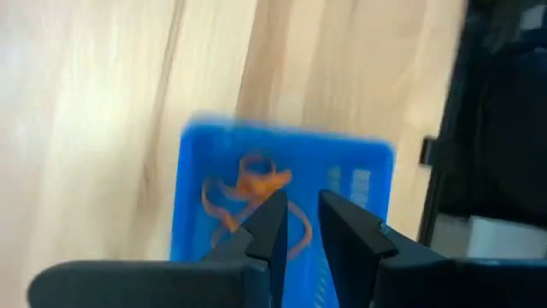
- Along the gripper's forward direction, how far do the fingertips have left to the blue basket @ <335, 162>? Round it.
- 8 cm ahead.
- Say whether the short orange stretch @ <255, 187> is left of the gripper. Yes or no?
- yes
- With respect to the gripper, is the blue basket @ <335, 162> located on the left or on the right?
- That's right.
